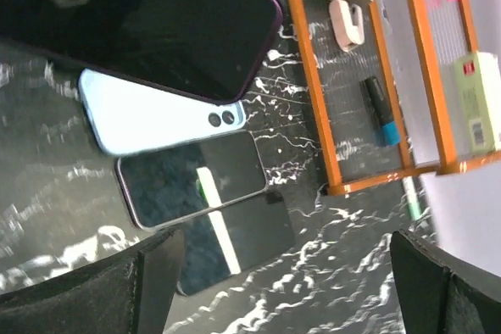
lateral correction for the screen-up phone @ (191, 176) = left
fingertip-to-light blue phone @ (157, 113) distance (centimetres) = 25.4
